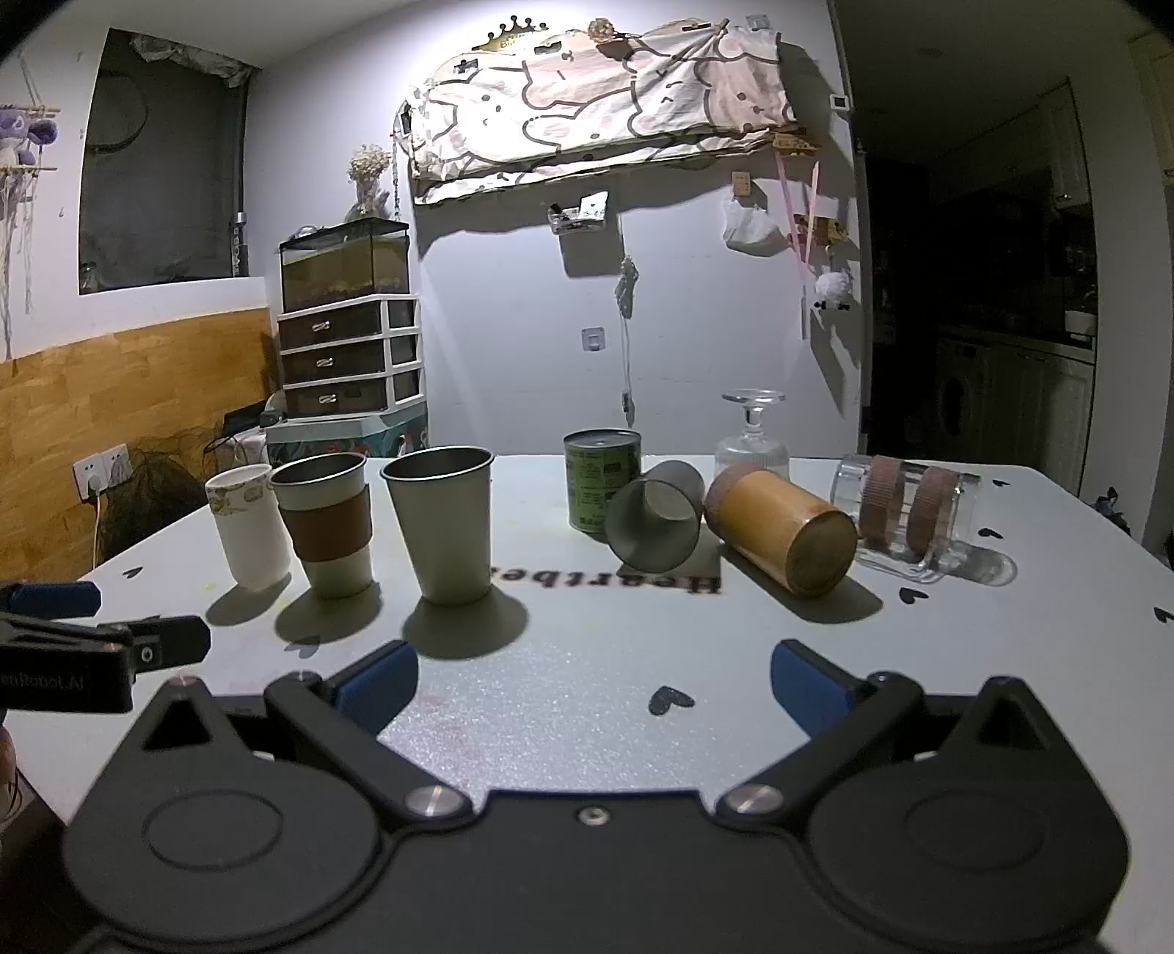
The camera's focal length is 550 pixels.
Input: Stitching this image onto the left end of a panorama, would the bamboo-coloured cup near (786,536) sit nearer the stitch line than the far edge?
Output: yes
Input: For a person standing where the camera is and facing the same way, which hand, right or left, is farther from the bamboo-coloured cup near (786,536)?
Output: left
